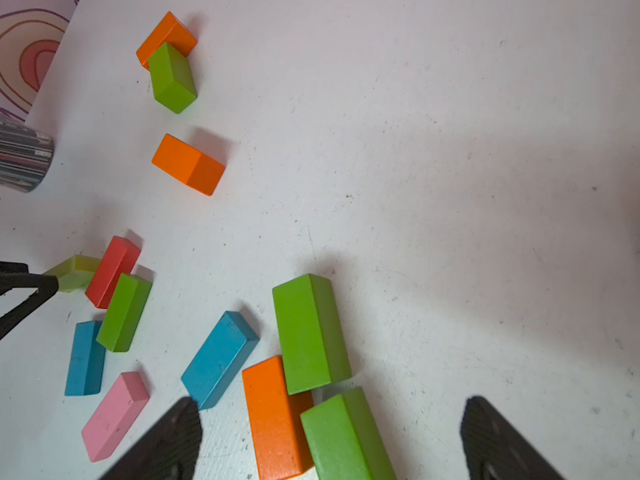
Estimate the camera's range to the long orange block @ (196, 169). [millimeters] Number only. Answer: 289
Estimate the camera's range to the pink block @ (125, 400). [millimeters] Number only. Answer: 273
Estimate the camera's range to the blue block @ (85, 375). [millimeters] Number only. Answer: 304
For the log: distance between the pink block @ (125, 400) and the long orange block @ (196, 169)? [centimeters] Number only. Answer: 18
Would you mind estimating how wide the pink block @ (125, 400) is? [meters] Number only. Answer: 0.03
